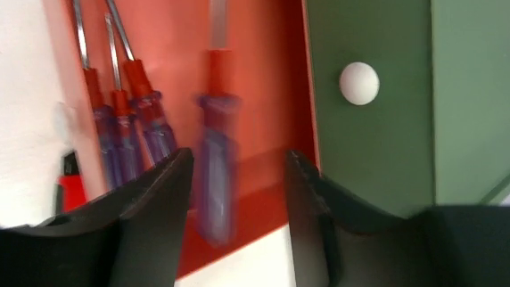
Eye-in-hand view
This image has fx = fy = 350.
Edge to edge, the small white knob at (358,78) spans 19 mm.
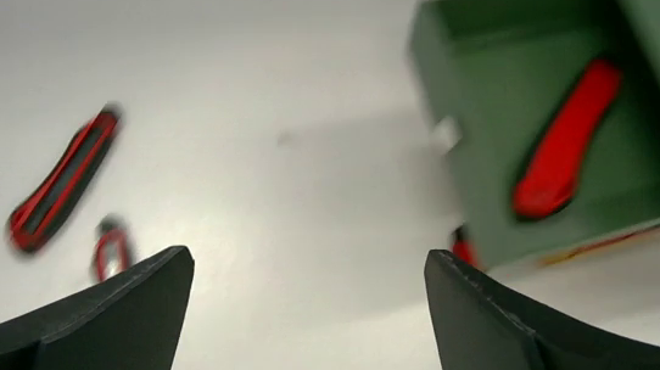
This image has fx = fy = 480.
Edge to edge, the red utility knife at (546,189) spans 30 mm.
